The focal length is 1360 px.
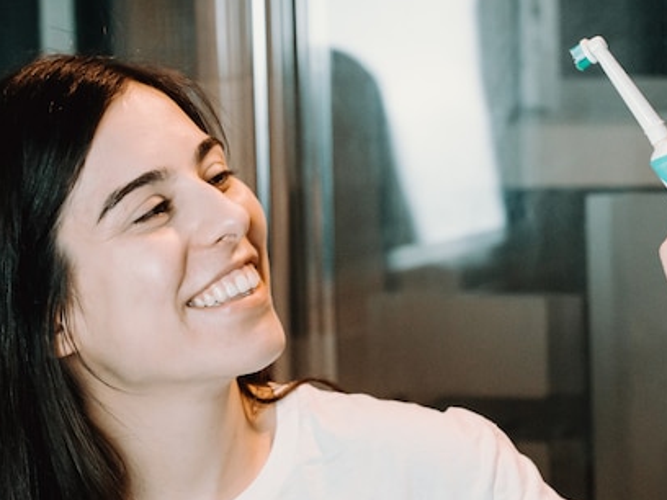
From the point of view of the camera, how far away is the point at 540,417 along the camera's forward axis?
81.3 inches

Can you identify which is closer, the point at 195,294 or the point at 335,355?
the point at 195,294

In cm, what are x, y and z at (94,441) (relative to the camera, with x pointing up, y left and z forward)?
(-19, 24, 134)

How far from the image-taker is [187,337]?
1.25 m

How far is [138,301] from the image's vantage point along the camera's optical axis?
49.3 inches

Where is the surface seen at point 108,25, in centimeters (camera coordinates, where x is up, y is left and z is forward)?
(36, 36, 220)

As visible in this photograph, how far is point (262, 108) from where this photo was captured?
2.16m

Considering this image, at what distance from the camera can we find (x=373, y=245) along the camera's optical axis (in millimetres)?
2136

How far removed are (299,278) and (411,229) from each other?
0.66 ft

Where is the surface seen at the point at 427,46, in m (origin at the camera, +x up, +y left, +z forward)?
(0.31, -0.14, 2.07)

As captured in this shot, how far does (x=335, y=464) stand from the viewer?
1328 millimetres

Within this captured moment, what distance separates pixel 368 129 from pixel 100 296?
90cm

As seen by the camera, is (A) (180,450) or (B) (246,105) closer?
(A) (180,450)

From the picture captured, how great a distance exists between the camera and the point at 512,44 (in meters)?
2.01

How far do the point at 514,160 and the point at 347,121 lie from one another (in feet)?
0.91

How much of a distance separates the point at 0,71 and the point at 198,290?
1.06 meters

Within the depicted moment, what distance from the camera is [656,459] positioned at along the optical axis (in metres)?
2.00

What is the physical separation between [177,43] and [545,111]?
0.60 meters

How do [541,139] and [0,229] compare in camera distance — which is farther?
[541,139]

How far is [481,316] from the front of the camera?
2076mm

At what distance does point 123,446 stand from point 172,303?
198 millimetres
